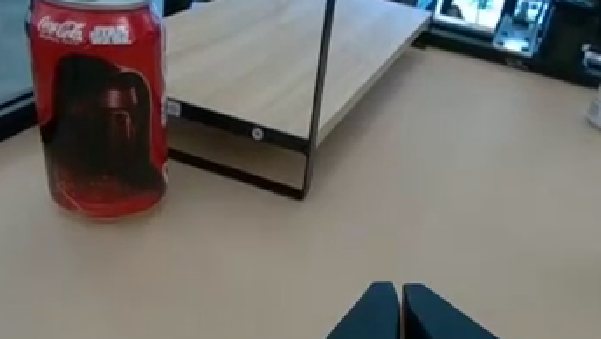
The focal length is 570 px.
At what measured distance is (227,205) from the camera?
36.3 cm

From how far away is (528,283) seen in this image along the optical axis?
0.328 meters

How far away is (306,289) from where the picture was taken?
0.303 meters

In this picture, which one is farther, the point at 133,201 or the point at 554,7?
the point at 554,7

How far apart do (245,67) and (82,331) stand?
24.9 cm

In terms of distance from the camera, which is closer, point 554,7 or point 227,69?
point 227,69

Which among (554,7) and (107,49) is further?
(554,7)

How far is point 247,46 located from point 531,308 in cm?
31.4

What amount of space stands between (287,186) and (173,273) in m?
0.107

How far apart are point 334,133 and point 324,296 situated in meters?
0.195

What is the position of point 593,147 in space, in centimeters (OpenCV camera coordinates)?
(27.6, -2.1, 51.4)

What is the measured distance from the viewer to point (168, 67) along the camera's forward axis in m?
0.424

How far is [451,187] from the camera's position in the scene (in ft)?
1.369

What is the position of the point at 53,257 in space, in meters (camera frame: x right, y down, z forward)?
(-0.127, 0.046, 0.299)

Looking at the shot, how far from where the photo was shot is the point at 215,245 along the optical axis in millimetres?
326

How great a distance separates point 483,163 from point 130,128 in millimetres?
285

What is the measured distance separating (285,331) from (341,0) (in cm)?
49.7

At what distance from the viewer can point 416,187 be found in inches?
16.20

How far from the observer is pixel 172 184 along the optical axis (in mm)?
377

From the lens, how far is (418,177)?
1.394 feet

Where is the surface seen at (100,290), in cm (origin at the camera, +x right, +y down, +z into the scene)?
(-9.8, 6.0, 28.2)

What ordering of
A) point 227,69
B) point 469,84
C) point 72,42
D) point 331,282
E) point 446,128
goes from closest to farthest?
point 72,42
point 331,282
point 227,69
point 446,128
point 469,84

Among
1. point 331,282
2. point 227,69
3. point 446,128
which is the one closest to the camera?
point 331,282
